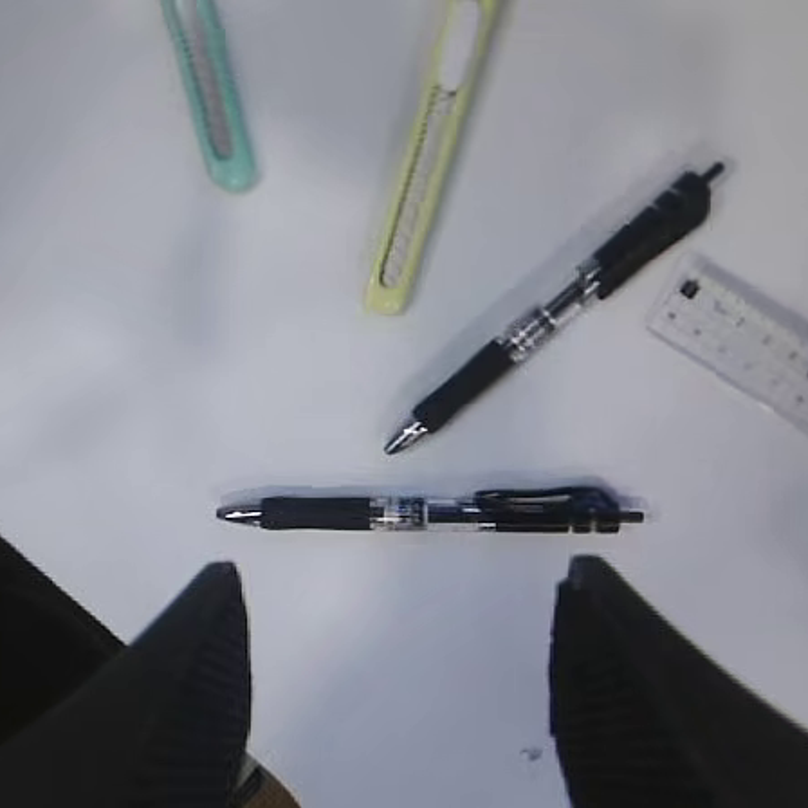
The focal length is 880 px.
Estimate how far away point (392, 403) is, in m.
0.313
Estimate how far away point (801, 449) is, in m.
0.309
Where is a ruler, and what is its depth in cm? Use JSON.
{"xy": [789, 365], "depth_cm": 30.3}
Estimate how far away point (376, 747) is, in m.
0.329
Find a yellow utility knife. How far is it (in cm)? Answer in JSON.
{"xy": [464, 36], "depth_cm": 28.9}
